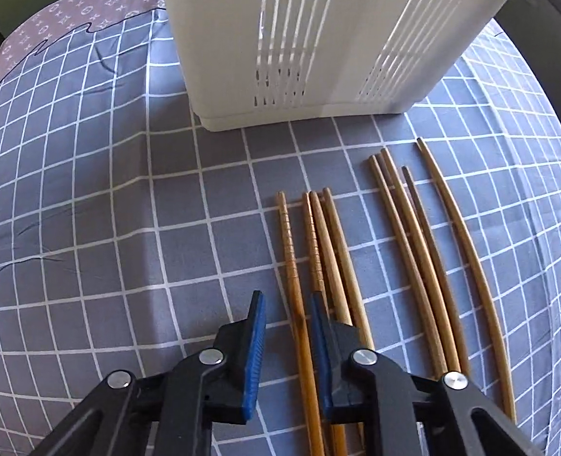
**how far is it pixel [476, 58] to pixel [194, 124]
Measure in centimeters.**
26.2

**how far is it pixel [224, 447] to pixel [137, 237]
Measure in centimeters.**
11.3

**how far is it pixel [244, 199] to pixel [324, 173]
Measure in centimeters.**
4.4

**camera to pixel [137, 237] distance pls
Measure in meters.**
0.136

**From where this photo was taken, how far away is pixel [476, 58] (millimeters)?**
204

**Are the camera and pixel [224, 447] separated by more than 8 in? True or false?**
False.

